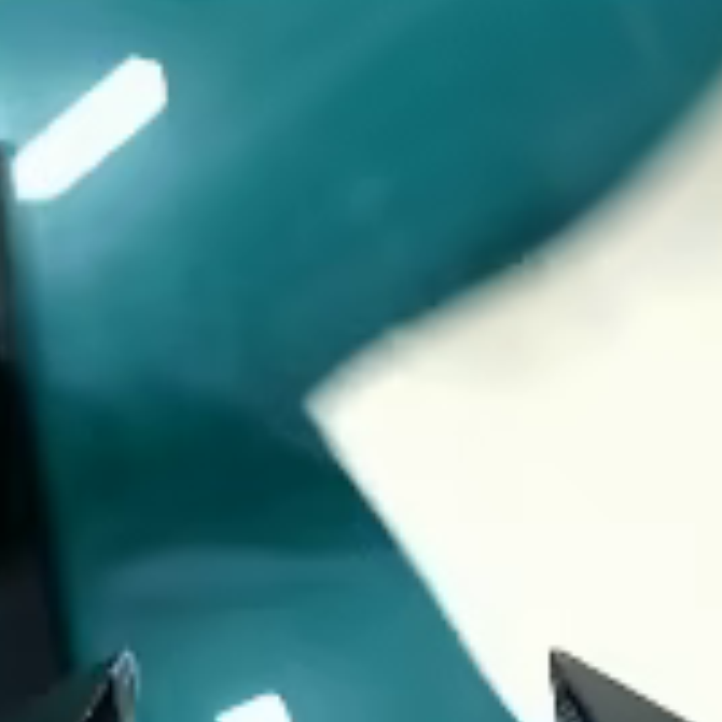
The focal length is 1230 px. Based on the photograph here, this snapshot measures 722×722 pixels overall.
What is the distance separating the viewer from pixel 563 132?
0.354m

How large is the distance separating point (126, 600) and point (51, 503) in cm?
6.2

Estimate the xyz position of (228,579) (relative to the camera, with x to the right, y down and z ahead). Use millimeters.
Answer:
(-44, 72, 404)

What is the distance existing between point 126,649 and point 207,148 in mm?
184

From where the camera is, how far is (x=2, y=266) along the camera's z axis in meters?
0.530

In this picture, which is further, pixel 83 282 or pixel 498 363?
pixel 83 282

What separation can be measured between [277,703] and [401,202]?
16.1 cm

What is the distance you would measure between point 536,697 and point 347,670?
0.067 metres

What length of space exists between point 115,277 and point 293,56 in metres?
0.109

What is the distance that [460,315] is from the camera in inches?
14.24

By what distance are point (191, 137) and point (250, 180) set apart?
41 mm

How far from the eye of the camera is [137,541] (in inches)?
17.28

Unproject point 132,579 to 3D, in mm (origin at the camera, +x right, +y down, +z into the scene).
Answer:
(-83, 78, 437)

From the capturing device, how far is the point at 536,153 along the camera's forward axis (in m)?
0.358

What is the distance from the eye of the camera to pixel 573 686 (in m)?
0.151

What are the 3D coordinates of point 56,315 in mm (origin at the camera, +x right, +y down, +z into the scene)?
(-123, -19, 498)

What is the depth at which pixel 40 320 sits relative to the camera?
1.656 feet

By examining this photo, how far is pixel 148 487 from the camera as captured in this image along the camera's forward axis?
0.440 meters

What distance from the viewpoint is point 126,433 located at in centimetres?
45.4

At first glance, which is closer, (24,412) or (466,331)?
(466,331)
